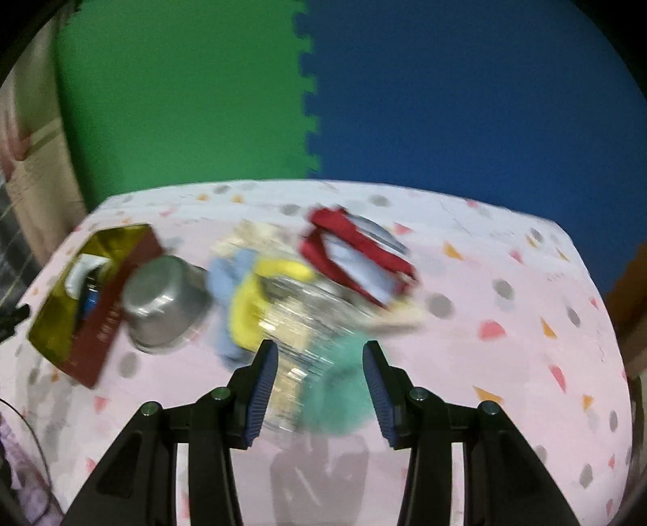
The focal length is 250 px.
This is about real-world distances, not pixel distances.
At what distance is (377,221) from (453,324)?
0.585 feet

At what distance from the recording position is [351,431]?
164 mm

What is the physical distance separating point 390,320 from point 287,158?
353mm

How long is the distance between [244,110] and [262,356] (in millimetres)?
431

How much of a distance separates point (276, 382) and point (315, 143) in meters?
0.381

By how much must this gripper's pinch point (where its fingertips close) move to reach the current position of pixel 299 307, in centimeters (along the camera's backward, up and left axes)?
(-5.5, 1.5, 1.7)

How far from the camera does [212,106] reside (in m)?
0.347

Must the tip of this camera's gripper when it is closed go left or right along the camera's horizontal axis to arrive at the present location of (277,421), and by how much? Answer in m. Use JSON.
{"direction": "left", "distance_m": 0.031}

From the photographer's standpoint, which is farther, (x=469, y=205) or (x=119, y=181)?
(x=119, y=181)

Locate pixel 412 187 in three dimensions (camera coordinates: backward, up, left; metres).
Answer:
(-0.397, 0.163, -0.164)

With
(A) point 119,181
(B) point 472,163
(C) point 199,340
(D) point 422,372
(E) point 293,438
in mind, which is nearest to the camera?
(E) point 293,438

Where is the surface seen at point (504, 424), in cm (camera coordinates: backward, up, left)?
(-5.2, -4.6, -5.9)

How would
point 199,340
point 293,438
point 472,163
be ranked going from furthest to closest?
point 472,163 → point 199,340 → point 293,438

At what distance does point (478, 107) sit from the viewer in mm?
261

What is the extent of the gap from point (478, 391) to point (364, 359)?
0.150 metres

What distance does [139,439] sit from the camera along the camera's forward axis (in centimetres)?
4.9

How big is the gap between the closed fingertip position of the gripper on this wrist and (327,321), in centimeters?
5.3

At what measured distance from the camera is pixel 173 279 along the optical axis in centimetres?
22.2

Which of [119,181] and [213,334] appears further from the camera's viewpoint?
[119,181]

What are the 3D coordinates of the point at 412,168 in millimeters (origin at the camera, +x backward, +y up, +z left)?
(-374, 190, -158)

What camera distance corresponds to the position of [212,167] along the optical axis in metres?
0.439

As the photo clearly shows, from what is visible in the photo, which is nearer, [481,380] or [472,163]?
[481,380]

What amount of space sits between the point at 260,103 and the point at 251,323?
0.375 metres

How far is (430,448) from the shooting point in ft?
0.164

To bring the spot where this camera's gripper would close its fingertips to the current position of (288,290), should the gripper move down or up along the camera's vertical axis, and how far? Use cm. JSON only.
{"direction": "up", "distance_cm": 2.8}

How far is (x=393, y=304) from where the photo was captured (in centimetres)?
21.1

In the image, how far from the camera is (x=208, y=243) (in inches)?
12.62
